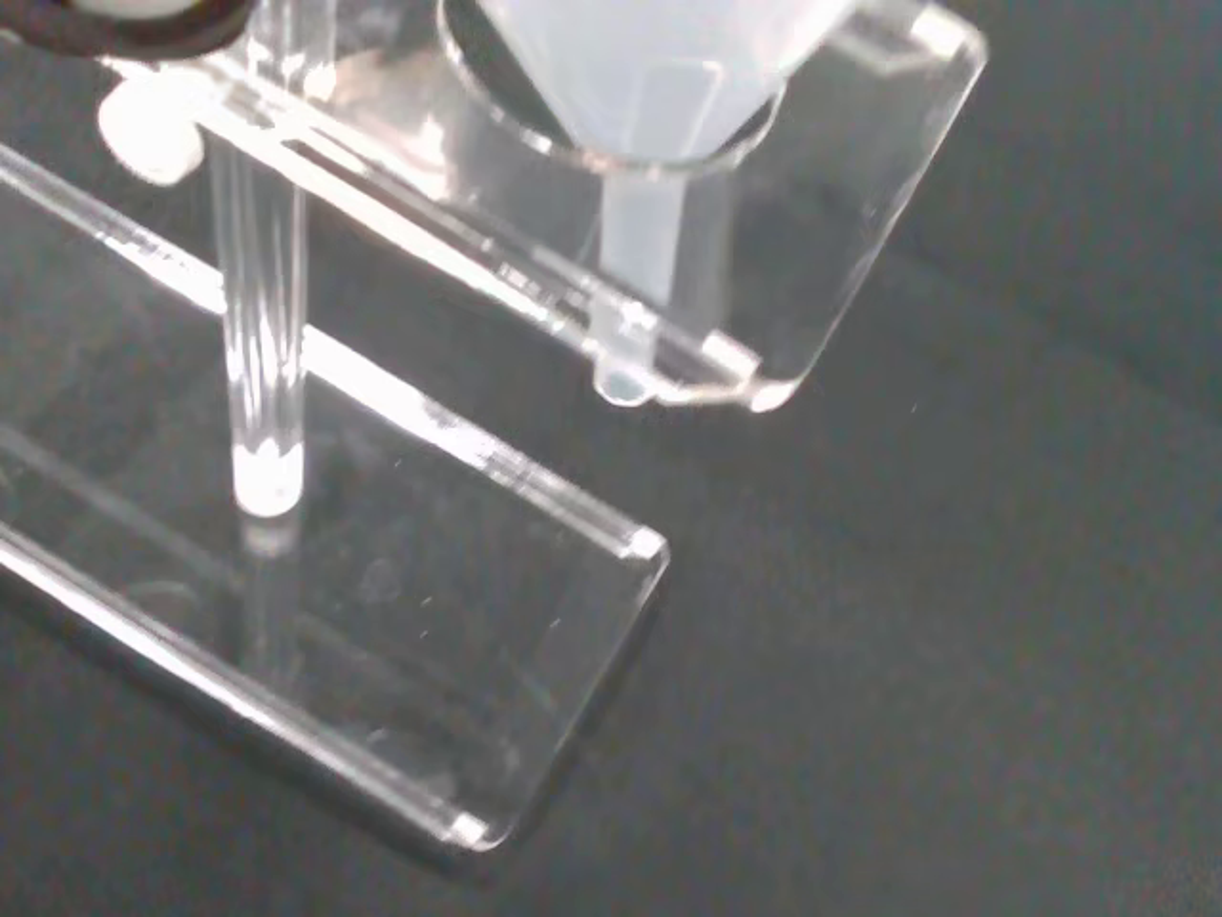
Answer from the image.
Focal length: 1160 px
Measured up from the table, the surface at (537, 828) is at 0.0 cm.
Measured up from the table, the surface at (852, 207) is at 18.3 cm.
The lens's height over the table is 28.8 cm.
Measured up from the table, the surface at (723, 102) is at 19.6 cm.
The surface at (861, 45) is 18.3 cm above the table.
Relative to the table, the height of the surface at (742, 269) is 18.3 cm.
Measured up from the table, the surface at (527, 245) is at 18.0 cm.
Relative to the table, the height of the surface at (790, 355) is 18.4 cm.
